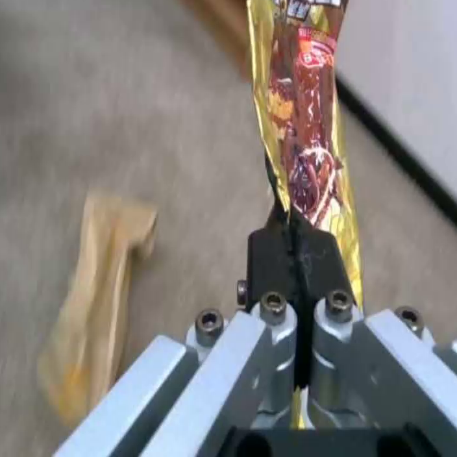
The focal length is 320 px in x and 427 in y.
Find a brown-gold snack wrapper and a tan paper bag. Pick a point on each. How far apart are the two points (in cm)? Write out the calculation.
Brown-gold snack wrapper: at (283, 78), depth ≈ 14.5 cm
Tan paper bag: at (80, 357), depth ≈ 25.5 cm
Difference in the image plane ≈ 20.4 cm
Depth difference = 25.5 - 14.5 = 11.0 cm
Total distance = sqrt(difference in the image plane^2 + depth difference^2) = sqrt(20.4^2 + 11.0^2) = 23.2 cm
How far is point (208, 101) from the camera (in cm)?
64.7
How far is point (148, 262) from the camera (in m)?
0.394
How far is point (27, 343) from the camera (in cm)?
29.3
